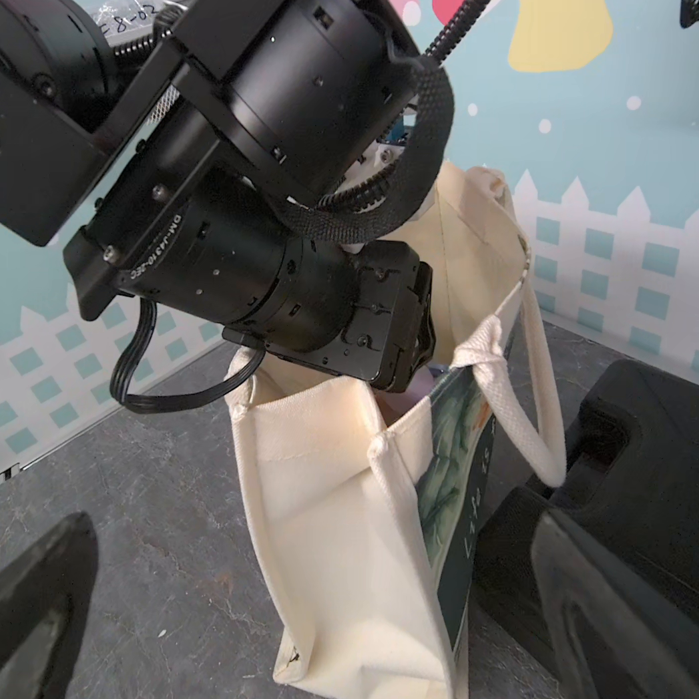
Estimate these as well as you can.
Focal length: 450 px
How far should the hand move laterally to line up with the canvas bag at (x=351, y=651)? In cm, please.

2.1 centimetres right

In the direction the gripper is pointing, how far off is the canvas bag at (x=351, y=651)? In cm, please.

10.3 centimetres

